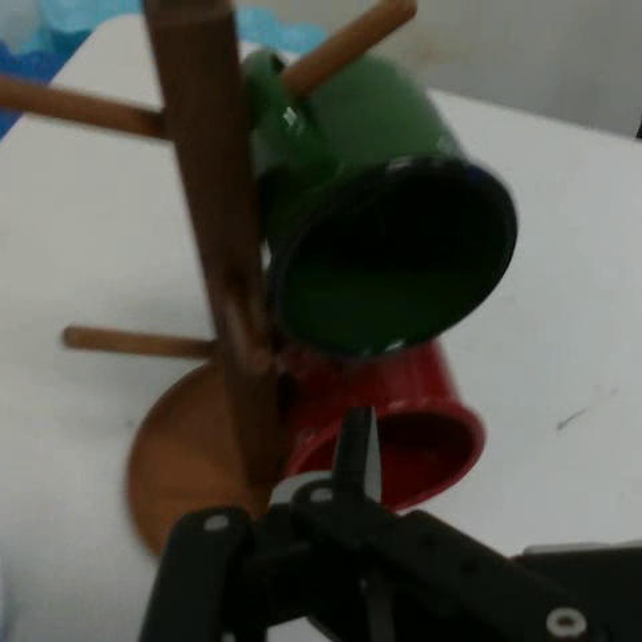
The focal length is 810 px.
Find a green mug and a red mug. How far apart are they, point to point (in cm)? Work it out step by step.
Green mug: pixel (392, 233), depth ≈ 33.3 cm
Red mug: pixel (431, 435), depth ≈ 41.4 cm
Offset in the image plane ≈ 9.7 cm
Depth offset = 41.4 − 33.3 = 8.1 cm
Total distance = √(offset in the image plane² + depth offset²) = √(9.7² + 8.1²) = 12.6 cm
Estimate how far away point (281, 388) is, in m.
0.37
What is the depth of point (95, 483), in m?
0.45
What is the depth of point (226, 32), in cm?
21.7
